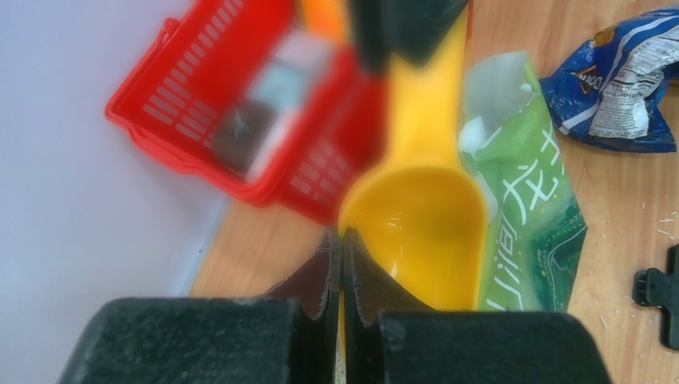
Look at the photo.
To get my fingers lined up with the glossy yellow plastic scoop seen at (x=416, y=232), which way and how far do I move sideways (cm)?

3.4 right

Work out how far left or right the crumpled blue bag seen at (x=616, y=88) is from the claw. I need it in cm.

27.6 right

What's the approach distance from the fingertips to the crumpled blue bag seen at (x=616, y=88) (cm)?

22.5

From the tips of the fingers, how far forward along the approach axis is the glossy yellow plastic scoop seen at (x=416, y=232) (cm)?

0.6

